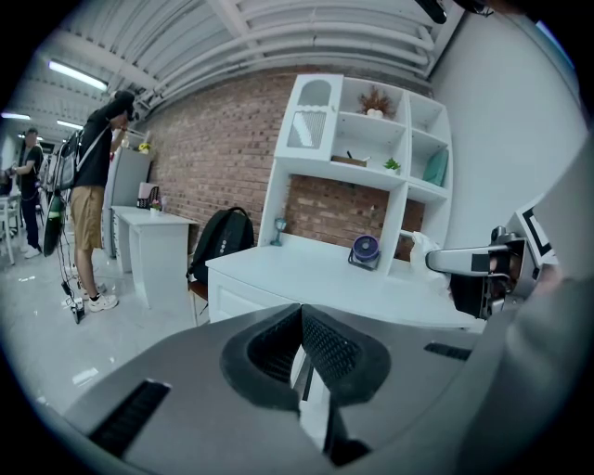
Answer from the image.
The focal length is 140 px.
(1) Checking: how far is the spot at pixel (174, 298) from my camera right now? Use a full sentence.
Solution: The image puts the spot at pixel (174, 298) at a depth of 102.7 cm.
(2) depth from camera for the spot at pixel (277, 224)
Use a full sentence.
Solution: The distance from the camera to the spot at pixel (277, 224) is 87.4 cm.
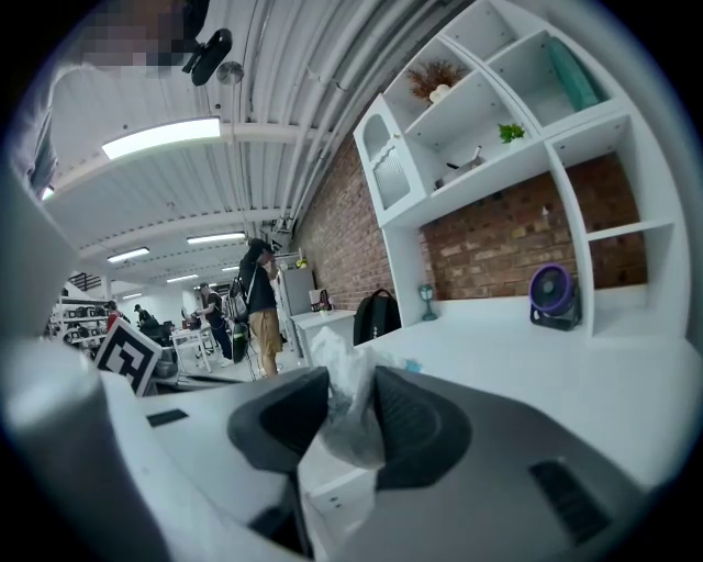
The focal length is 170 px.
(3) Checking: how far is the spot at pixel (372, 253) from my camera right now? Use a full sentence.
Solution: The image puts the spot at pixel (372, 253) at a depth of 138.6 cm.
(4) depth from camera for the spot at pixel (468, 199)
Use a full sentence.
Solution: The distance from the camera to the spot at pixel (468, 199) is 56.5 cm.
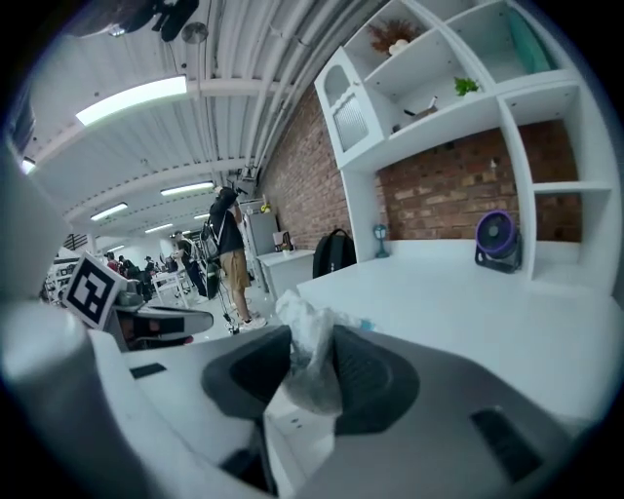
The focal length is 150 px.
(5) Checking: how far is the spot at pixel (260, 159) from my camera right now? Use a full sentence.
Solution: The image puts the spot at pixel (260, 159) at a depth of 232.0 cm.
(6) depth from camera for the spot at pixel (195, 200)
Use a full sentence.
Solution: The distance from the camera to the spot at pixel (195, 200) is 354.8 cm.
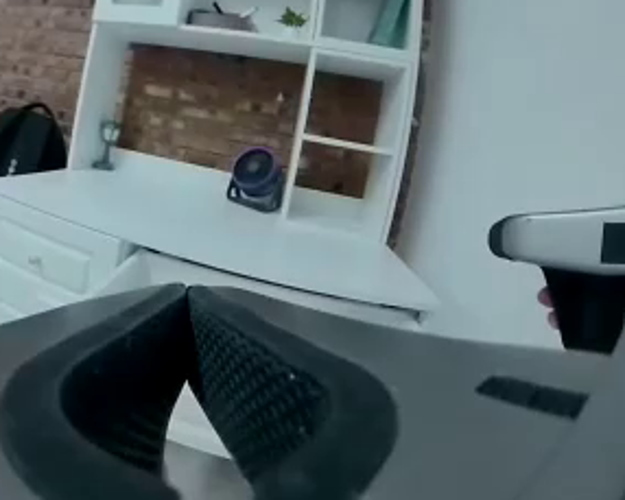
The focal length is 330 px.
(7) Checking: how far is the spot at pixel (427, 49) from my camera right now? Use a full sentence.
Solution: The image puts the spot at pixel (427, 49) at a depth of 116.7 cm.
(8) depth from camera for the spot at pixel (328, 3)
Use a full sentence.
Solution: The distance from the camera to the spot at pixel (328, 3) is 96.8 cm.
